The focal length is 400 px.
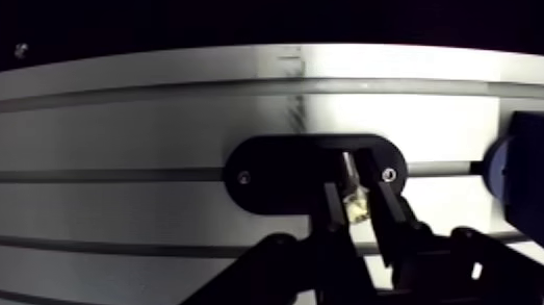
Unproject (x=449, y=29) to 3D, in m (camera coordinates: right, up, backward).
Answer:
(0.106, 0.075, -0.215)

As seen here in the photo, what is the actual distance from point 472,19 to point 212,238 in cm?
21.1

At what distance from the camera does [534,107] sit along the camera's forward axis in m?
0.218

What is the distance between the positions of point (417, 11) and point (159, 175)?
0.185m

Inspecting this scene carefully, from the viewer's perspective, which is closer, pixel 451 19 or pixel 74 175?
pixel 451 19

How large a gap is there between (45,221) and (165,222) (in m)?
0.093

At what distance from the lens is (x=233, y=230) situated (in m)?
0.238

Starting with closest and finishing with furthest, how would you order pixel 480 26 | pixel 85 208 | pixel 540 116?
pixel 540 116
pixel 480 26
pixel 85 208

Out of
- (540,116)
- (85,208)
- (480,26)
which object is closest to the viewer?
(540,116)

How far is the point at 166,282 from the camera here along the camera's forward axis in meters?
0.248

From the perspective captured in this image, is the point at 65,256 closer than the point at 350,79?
No

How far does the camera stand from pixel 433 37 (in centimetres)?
21.7

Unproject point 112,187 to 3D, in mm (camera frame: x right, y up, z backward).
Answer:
(-100, -22, -237)

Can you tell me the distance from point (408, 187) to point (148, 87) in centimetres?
16.8

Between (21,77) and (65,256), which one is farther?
(65,256)

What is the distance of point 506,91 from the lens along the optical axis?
0.223 metres

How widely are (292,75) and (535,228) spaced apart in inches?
6.62

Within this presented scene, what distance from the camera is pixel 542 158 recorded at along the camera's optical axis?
7.36 inches

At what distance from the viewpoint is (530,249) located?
236 millimetres

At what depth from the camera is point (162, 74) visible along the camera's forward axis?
223mm

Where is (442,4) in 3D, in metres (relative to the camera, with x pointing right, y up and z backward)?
(0.102, 0.090, -0.213)

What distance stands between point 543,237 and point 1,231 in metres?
0.364

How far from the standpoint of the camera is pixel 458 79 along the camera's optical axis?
0.713ft
